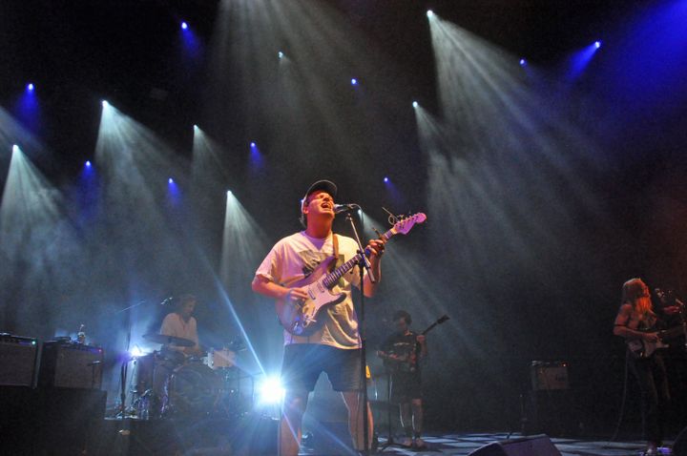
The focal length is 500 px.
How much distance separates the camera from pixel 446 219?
465 inches

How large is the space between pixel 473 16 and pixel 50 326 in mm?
10714

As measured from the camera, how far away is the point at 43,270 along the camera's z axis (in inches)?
412

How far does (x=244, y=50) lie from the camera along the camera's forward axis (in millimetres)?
10648

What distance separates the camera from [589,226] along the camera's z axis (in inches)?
398

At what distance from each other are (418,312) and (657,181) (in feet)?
18.6

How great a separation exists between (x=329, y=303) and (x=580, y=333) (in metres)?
8.47

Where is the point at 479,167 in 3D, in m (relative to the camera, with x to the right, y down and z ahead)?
(3.07, -1.37, 11.23)

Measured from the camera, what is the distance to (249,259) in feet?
39.7

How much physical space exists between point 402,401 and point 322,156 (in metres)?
6.24

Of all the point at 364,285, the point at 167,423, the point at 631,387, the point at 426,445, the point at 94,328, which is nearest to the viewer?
the point at 364,285

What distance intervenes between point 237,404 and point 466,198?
264 inches

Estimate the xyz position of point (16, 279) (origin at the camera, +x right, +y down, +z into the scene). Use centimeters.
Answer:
(-662, 105, 1007)

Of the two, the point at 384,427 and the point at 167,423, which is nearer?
the point at 167,423

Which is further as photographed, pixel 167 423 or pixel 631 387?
pixel 631 387

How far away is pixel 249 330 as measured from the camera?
37.9ft

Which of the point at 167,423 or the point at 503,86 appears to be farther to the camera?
the point at 503,86

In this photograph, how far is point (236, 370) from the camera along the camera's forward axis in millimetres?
8914

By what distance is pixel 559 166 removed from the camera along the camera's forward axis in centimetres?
1046

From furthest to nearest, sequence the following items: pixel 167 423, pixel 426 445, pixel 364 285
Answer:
1. pixel 426 445
2. pixel 167 423
3. pixel 364 285

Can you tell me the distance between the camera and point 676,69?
9172 millimetres

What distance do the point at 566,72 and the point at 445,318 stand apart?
595 centimetres

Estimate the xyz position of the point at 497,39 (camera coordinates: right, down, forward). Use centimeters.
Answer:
(316, -387, 1020)
